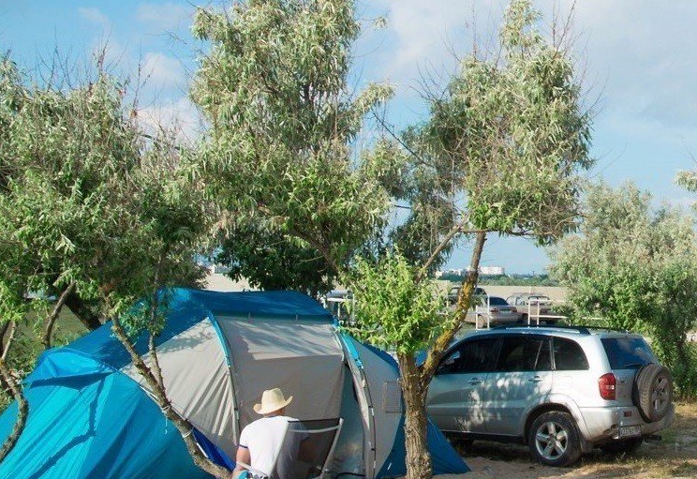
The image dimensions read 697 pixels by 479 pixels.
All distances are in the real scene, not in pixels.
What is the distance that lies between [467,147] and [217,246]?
14.2 ft

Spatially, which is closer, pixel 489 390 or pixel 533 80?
pixel 533 80

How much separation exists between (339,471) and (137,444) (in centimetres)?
202

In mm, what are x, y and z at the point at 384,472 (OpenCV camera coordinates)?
(369, 2382, 10134)

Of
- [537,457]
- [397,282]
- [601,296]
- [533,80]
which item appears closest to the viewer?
[397,282]

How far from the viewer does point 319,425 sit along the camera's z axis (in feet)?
25.3

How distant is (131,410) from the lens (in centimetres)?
887

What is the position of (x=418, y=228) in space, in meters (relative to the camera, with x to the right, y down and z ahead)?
(0.75, -0.12, 10.71)

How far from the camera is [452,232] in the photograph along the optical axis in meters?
8.07

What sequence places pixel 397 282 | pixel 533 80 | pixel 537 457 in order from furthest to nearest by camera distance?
pixel 537 457, pixel 533 80, pixel 397 282

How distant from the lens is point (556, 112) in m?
8.44

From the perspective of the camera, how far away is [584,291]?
55.2 ft

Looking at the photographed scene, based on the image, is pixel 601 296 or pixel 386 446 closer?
pixel 386 446

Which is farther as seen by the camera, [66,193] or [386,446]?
[386,446]

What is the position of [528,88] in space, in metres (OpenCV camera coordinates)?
(1.57, -1.31, 8.60)

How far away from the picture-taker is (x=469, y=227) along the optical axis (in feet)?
27.0

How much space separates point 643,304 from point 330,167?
9819 mm

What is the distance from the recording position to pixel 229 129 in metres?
8.49

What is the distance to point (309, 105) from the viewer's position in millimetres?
9160

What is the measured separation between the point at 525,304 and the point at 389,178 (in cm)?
3798

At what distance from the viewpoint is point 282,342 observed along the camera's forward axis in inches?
385

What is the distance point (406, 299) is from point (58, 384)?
3.85 metres

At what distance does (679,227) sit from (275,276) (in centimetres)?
1733
